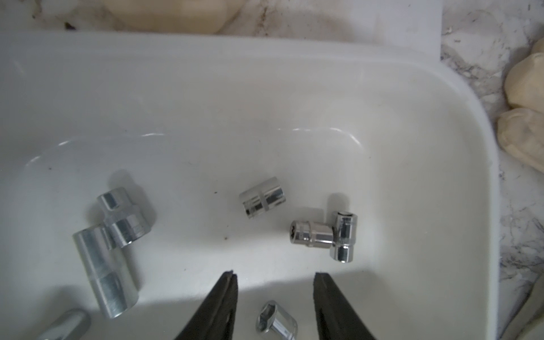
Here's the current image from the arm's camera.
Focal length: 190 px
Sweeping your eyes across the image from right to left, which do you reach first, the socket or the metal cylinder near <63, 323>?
the socket
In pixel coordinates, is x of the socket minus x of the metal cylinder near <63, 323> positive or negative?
positive
